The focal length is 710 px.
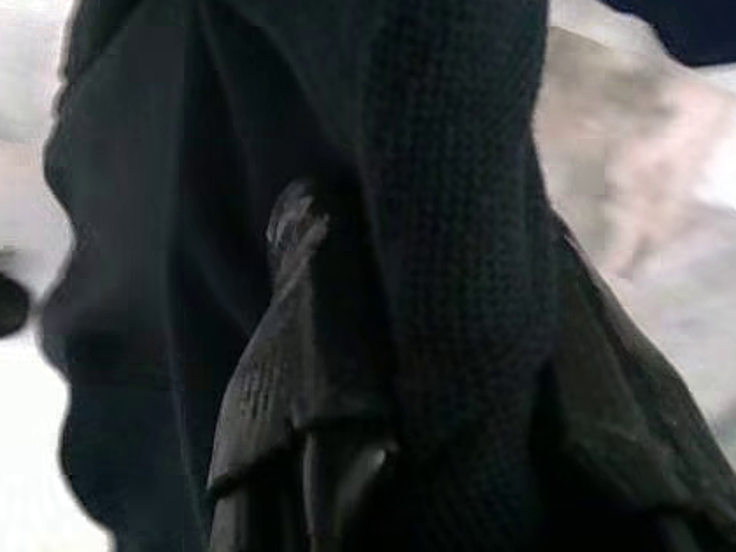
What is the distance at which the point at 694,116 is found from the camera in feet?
3.195

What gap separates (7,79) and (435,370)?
75.6cm

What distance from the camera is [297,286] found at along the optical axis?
2.64 inches

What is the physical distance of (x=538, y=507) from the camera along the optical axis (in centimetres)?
6.0

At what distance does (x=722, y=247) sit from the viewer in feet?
3.235

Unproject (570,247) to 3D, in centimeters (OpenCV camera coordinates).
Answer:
(1.9, -0.3, 7.0)

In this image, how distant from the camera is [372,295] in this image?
0.214ft

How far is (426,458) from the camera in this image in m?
0.059

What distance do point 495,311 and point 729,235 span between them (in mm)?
1045

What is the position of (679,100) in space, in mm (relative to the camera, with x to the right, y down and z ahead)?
(415, -236, 967)

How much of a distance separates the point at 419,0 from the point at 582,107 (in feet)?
3.063

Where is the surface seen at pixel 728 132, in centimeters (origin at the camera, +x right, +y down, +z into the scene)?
(48.7, -19.7, 98.9)

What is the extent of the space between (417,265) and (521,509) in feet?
0.069

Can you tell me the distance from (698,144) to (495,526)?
1032 mm

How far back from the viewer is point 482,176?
0.188 feet

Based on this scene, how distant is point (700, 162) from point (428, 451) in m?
1.030

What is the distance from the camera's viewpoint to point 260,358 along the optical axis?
0.065 meters

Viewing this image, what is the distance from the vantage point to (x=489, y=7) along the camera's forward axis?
0.055 metres
